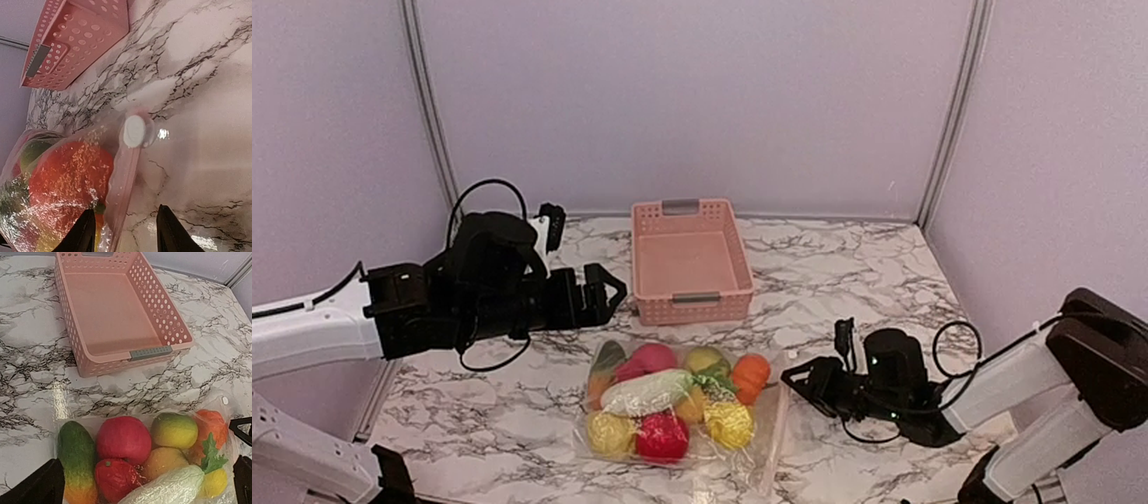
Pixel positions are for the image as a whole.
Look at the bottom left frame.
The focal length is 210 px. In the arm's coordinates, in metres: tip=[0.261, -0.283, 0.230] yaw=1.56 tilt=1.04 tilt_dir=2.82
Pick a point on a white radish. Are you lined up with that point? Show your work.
White radish: pixel (161, 490)
Where the gripper would land if it went straight down: (88, 474)
Offset right in the image ≈ 0.073 m
Offset up in the image ≈ -0.017 m
Image right, in the arm's axes = (cos(yaw), sin(yaw)) = (cos(1.56), sin(1.56)) = (0.011, 1.000)
Image up, in the arm's axes = (-sin(yaw), cos(yaw)) = (-1.000, 0.011)
Move = offset right × image right + offset up × image up = 0.073 × (0.011, 1.000) + (-0.017) × (-1.000, 0.011) = (0.018, 0.073) m
Target = tip + move = (0.261, -0.283) + (0.018, 0.073) = (0.279, -0.210) m
Length of the move = √(0.018² + 0.073²) = 0.075 m
Lined up (within 0.02 m)? 0.075 ≥ 0.02, so no
